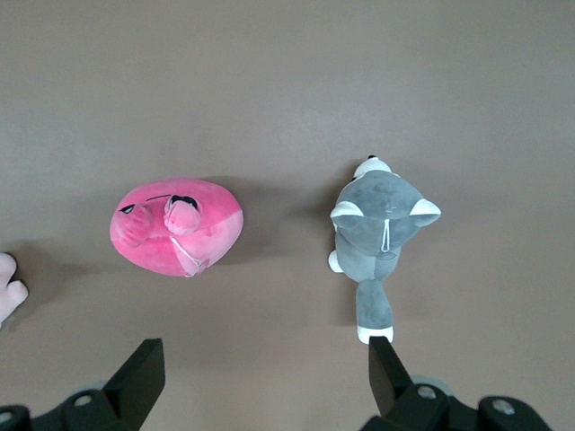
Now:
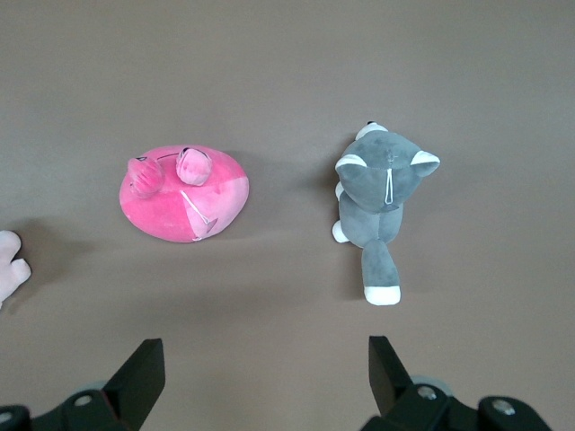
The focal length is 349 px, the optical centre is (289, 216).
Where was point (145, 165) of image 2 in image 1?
[131, 219]
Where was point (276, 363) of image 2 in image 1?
[270, 382]
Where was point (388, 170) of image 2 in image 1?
[386, 220]
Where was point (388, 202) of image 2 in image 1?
[384, 250]
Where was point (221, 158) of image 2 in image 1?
[213, 195]
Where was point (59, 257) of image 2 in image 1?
[55, 278]
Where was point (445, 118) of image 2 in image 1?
[452, 145]
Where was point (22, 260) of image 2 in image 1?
[18, 282]
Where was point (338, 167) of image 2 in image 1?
[333, 217]
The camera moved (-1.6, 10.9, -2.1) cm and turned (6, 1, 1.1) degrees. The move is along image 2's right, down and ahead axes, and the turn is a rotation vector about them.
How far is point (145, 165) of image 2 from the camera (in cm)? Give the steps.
Match in image 1: (131, 219)
Lens distortion: small
With the camera's turn undone = (131, 219) rotated by (-6, -1, -1.1) degrees = (123, 259)
Shift in y = 259 - 165 = 94 px
Pixels from centre = 259 - 216 = 43 px
Depth = (focal length * move down - pixels from centre * move ahead) / shift = (349 * 10.9 - 43 * (-2.1)) / 94 = (3804.1 - (-90.3)) / 94 = 3894.4 / 94 = 41.4 cm
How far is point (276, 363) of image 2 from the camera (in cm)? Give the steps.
Match in image 1: (270, 382)
Lens distortion: small
With the camera's turn undone = (270, 382) rotated by (-6, -1, -1.1) degrees = (266, 430)
Shift in y = 430 - 363 = 67 px
Pixels from centre = 430 - 216 = 214 px
Depth = (focal length * move down - pixels from centre * move ahead) / shift = (349 * 10.9 - 214 * (-2.1)) / 67 = (3804.1 - (-449.4)) / 67 = 4253.5 / 67 = 63.5 cm
